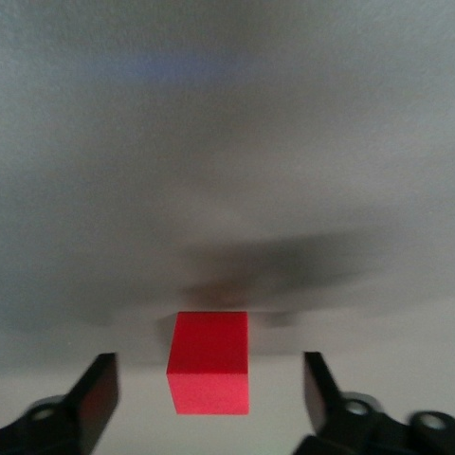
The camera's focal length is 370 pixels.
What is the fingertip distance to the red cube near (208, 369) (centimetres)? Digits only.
0.4
